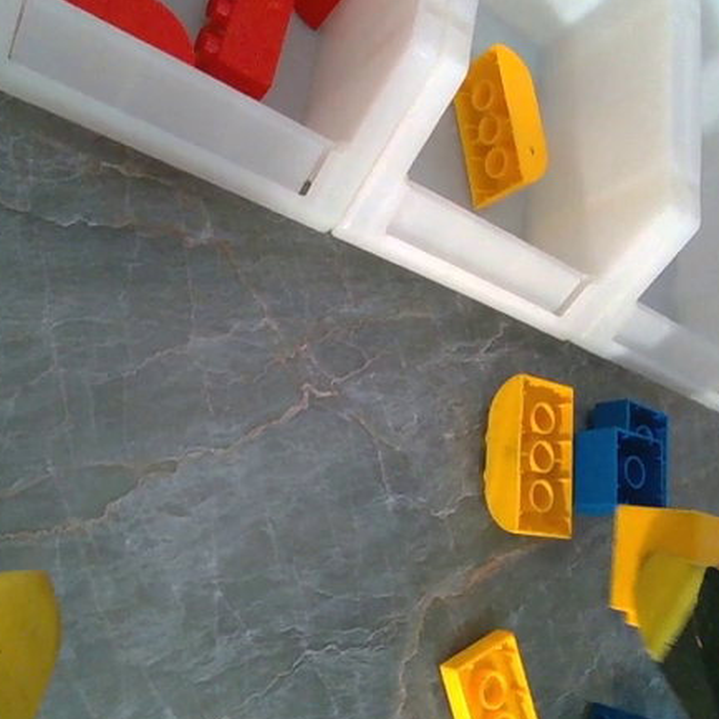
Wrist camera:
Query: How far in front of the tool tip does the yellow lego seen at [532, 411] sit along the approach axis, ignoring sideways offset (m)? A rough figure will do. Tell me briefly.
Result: 0.17m more.
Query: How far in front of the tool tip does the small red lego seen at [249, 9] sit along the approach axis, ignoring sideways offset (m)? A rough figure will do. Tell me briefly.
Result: 0.17m more.
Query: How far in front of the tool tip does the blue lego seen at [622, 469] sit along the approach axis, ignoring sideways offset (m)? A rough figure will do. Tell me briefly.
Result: 0.15m more.
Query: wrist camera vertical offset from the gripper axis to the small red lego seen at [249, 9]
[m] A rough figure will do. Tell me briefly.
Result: That's 0.08m up, gripper frame.
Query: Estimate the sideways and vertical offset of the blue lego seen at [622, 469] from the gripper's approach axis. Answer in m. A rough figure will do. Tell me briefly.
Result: The gripper should go 0.10m right and 0.09m down.
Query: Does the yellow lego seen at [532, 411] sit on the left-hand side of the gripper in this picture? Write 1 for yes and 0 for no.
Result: 0
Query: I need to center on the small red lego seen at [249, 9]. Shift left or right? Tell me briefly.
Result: Confirmed: left.
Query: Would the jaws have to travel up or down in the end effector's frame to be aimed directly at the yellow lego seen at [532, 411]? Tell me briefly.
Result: You'd move down.
